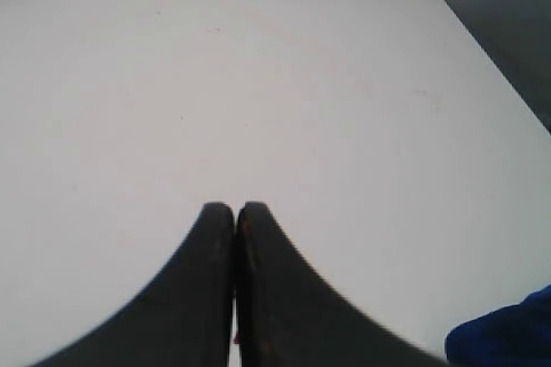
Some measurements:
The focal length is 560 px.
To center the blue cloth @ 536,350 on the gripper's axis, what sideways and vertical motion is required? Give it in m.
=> Move 0.157 meters right and 0.139 meters down.
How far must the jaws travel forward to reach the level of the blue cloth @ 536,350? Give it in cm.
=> It's 12.6 centimeters.
